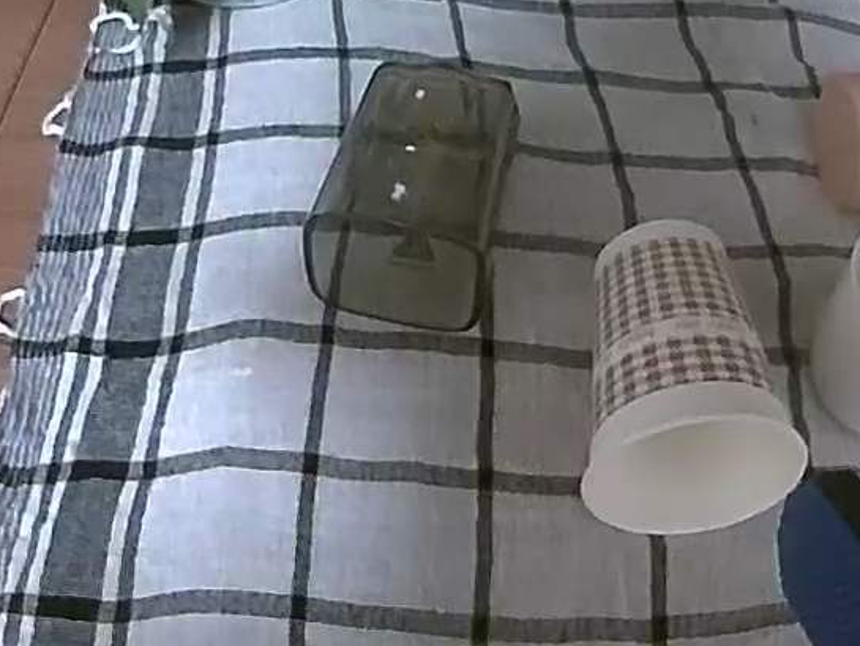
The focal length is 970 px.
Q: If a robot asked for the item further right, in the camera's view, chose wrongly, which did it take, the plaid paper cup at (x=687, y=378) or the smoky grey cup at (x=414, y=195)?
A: the smoky grey cup
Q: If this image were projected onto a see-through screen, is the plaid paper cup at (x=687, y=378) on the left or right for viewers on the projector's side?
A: right
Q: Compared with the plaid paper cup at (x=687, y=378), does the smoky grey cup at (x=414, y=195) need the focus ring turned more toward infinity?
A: yes
